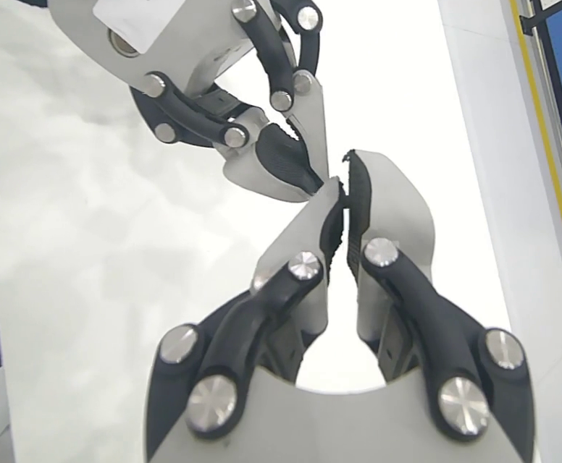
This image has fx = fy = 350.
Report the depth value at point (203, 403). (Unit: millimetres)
64

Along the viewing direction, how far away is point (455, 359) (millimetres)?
61

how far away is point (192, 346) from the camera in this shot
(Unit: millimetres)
80

